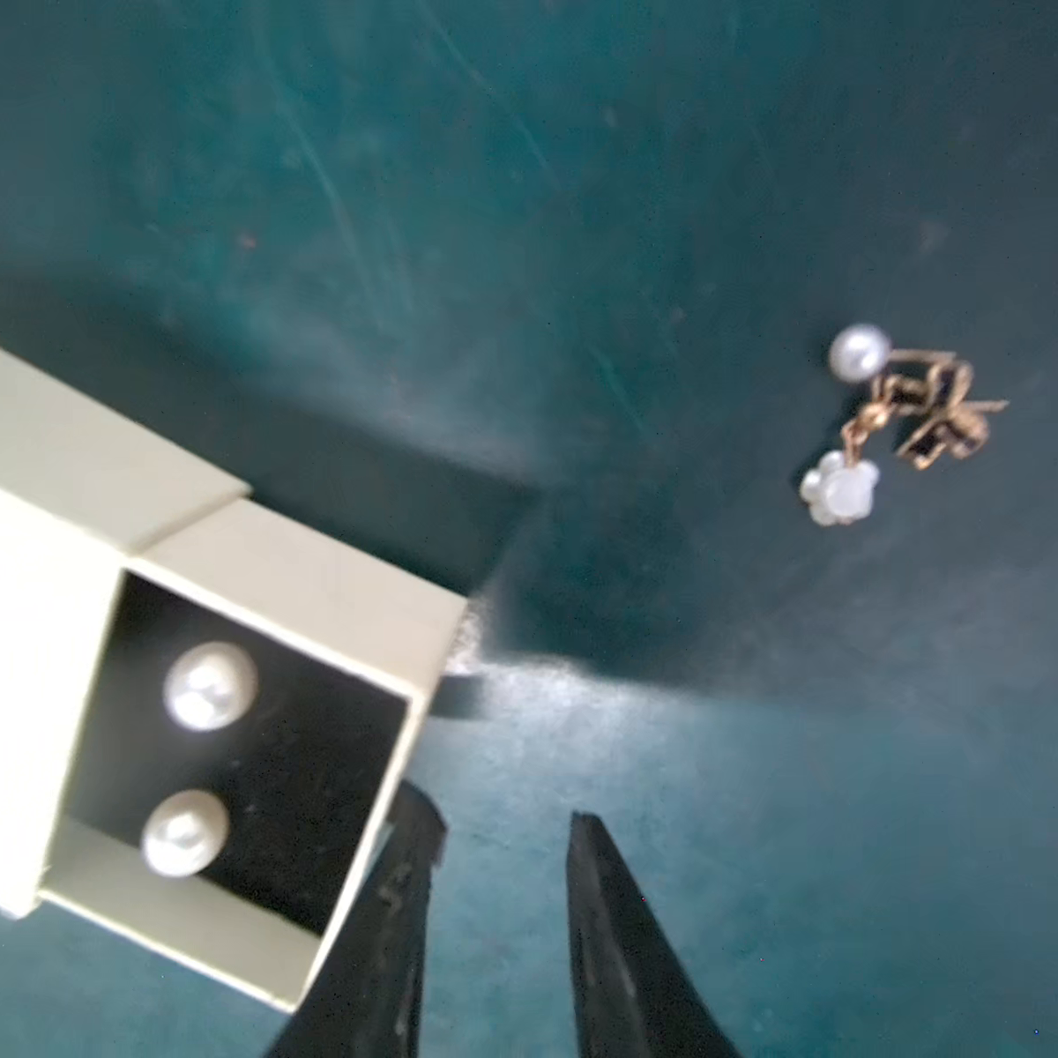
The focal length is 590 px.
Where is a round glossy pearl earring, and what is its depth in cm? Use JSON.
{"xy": [182, 843], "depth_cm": 10.9}
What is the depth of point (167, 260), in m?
0.11
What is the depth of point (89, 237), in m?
0.11
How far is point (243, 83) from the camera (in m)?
0.10
